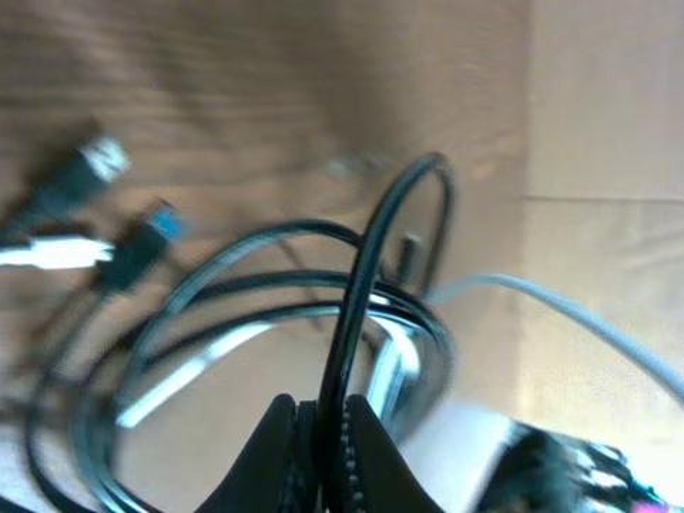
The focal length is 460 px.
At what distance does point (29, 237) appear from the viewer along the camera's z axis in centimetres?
14.7

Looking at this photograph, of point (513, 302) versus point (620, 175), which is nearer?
point (620, 175)

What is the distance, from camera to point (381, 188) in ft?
1.143

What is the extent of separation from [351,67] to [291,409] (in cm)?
26.2

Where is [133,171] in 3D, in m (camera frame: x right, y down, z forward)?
(-0.082, -0.033, 0.177)

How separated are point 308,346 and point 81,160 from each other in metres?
0.173

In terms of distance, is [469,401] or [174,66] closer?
[174,66]

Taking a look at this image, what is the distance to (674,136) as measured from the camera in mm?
631

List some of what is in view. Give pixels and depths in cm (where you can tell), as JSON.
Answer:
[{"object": "blue-tipped plug", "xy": [151, 230], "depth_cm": 18.6}, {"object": "black cable", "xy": [364, 278]}]

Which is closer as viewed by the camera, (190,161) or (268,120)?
(190,161)

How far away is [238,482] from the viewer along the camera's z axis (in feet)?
0.199

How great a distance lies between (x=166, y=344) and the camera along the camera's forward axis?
19.8 centimetres

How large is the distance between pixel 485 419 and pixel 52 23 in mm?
685

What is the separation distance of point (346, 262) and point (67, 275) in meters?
0.186

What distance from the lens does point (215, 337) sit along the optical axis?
0.730 feet

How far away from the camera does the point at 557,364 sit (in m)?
0.800

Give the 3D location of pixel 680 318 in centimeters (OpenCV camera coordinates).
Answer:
(48.8, 9.0, 68.6)

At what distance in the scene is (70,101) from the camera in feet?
0.508
